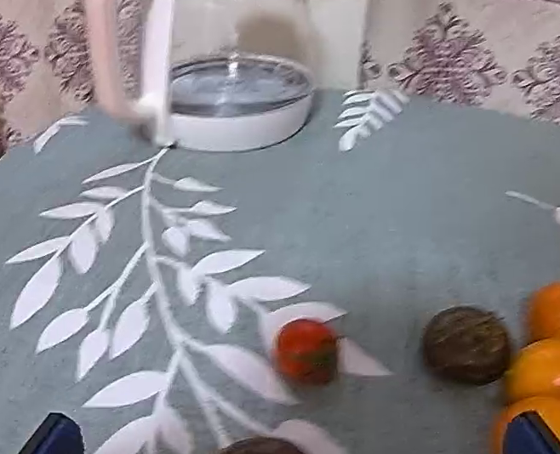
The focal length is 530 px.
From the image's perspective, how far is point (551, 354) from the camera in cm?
18.5

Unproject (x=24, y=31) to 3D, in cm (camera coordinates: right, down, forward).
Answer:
(-31.4, -24.7, 56.2)

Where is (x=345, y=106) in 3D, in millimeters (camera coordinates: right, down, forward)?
(61, -114, 483)

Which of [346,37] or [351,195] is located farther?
[346,37]

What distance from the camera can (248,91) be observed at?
39.4 cm

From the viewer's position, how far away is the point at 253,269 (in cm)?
27.4

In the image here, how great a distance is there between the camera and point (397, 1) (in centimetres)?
48.8

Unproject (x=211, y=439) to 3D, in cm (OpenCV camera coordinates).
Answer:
(-2.6, 7.9, 18.4)

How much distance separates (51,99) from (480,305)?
557mm

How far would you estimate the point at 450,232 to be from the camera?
1.016 feet

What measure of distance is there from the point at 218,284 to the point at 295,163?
149mm

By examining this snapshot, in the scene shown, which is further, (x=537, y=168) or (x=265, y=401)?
(x=537, y=168)

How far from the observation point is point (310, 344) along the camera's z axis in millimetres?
205

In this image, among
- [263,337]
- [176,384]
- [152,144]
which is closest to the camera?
[176,384]

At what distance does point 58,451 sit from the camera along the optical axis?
0.092 metres

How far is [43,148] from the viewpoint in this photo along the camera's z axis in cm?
38.7

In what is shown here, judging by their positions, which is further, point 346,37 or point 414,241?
point 346,37

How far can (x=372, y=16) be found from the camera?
50.6 cm

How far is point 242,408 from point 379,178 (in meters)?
0.215

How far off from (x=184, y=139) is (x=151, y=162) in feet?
0.126

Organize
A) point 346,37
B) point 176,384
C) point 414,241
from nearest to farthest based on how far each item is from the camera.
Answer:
1. point 176,384
2. point 414,241
3. point 346,37

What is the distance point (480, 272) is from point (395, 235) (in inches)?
2.19

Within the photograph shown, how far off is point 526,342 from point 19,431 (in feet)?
0.763
